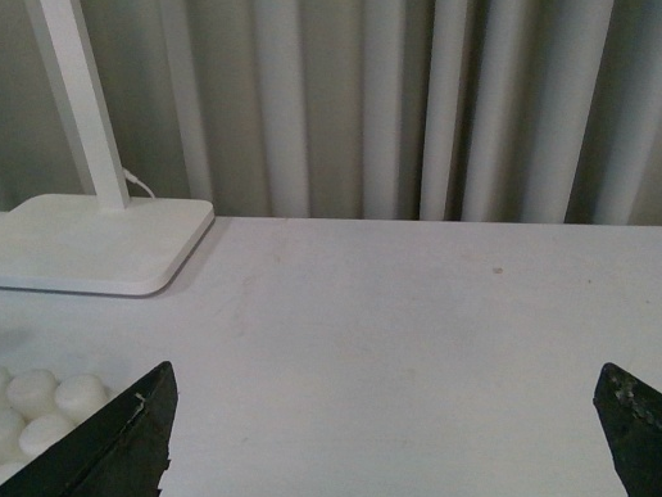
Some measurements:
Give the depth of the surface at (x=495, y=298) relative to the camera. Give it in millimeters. 417 millimeters.
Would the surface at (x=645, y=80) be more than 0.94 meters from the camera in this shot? No.
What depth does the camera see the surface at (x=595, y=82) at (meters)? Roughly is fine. 0.50 meters.
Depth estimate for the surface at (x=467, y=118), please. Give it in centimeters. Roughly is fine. 52 centimeters.
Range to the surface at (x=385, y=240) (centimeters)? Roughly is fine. 51 centimeters.
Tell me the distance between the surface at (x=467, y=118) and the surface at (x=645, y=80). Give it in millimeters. 159 millimeters.
